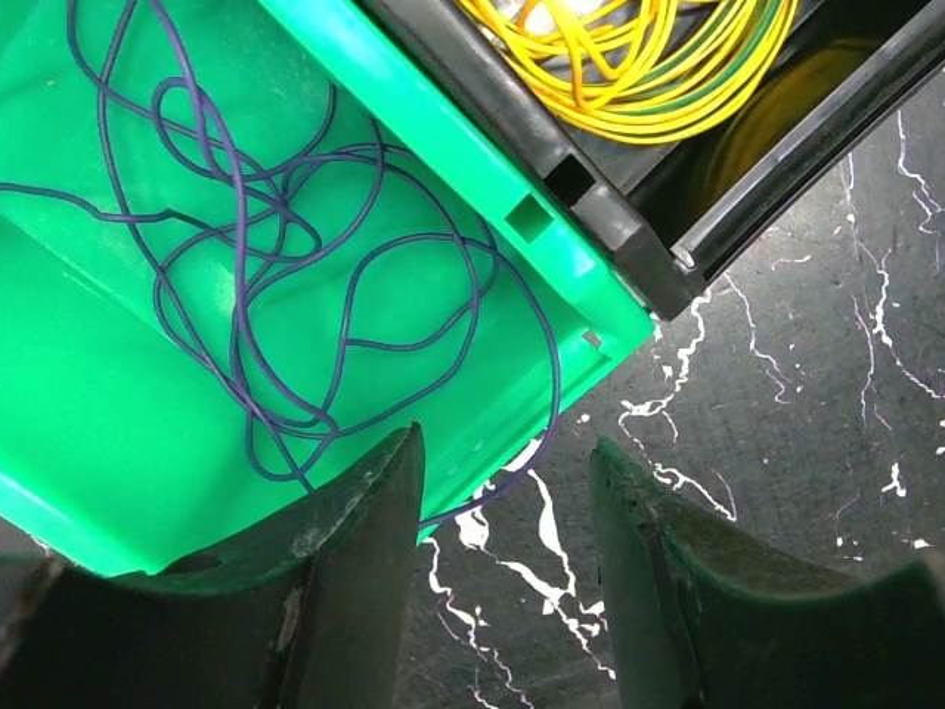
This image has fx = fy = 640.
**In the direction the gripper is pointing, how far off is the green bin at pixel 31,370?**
~0.4 in

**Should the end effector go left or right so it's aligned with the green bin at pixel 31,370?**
left

